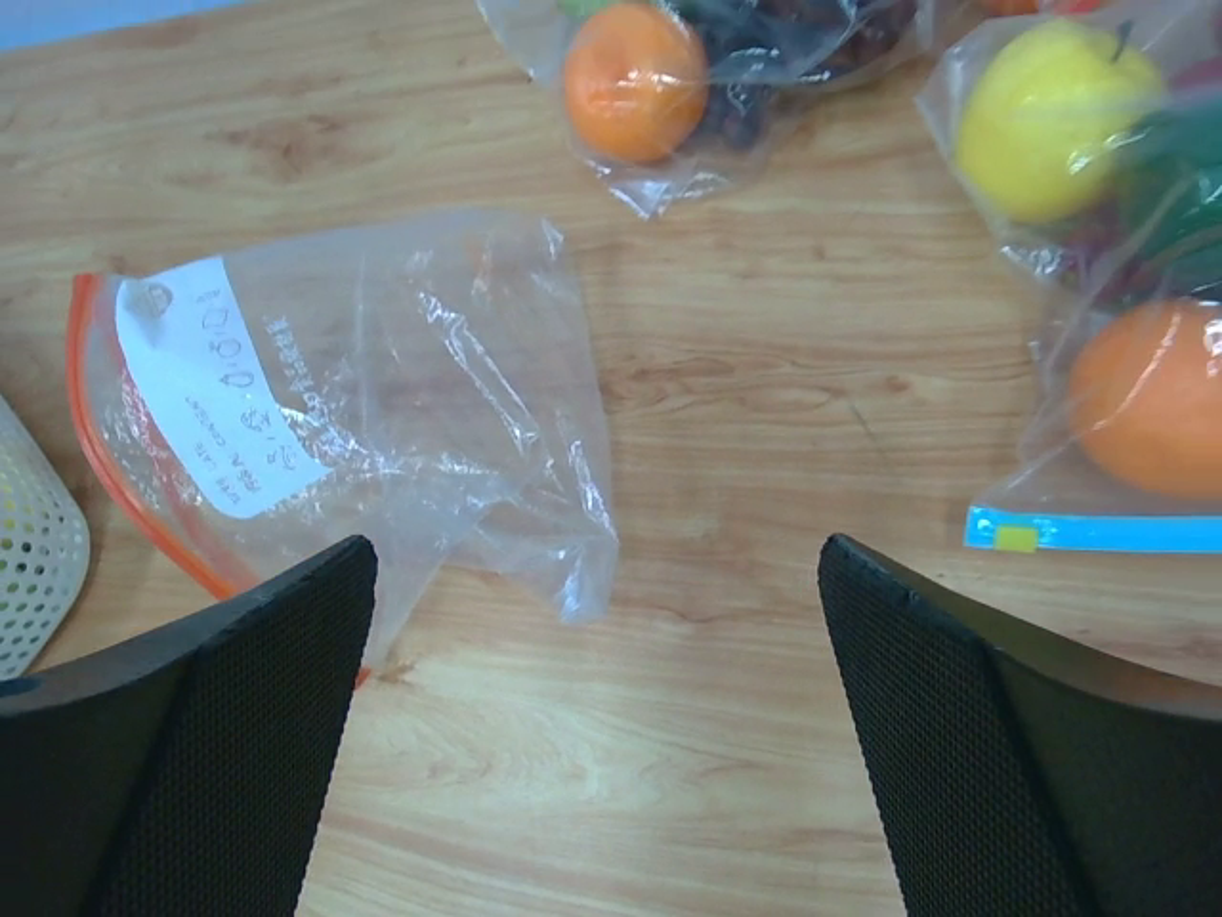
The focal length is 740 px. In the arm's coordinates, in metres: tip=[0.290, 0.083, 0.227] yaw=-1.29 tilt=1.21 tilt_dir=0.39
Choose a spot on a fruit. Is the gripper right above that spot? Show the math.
Fruit: pixel (1066, 86)
Going straight down, the gripper lands at: (739, 640)
Gap right in the image: about 0.150 m
Gap up in the image: about 0.194 m
Image right, in the arm's axes = (cos(yaw), sin(yaw)) = (cos(-1.29), sin(-1.29)) = (0.277, -0.961)
Image up, in the arm's axes = (-sin(yaw), cos(yaw)) = (0.961, 0.277)
Move = gap right * image right + gap up * image up = 0.150 * (0.277, -0.961) + 0.194 * (0.961, 0.277) = (0.228, -0.090) m
Goal = tip + move = (0.290, 0.083) + (0.228, -0.090) = (0.518, -0.007) m
Distance to move = sqrt(0.228^2 + (-0.090)^2) = 0.245 m
Lined up (within 0.02 m)? 0.245 >= 0.02, so no
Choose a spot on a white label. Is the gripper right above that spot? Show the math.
White label: pixel (184, 339)
Going straight down, the gripper lands at: (739, 640)
Gap right in the image: about -0.198 m
Gap up in the image: about 0.113 m
Image right, in the arm's axes = (cos(yaw), sin(yaw)) = (cos(-1.29), sin(-1.29)) = (0.277, -0.961)
Image up, in the arm's axes = (-sin(yaw), cos(yaw)) = (0.961, 0.277)
Move = gap right * image right + gap up * image up = -0.198 * (0.277, -0.961) + 0.113 * (0.961, 0.277) = (0.054, 0.222) m
Goal = tip + move = (0.290, 0.083) + (0.054, 0.222) = (0.344, 0.305) m
Distance to move = sqrt(0.054^2 + 0.222^2) = 0.228 m
Lined up (within 0.02 m)? 0.228 >= 0.02, so no
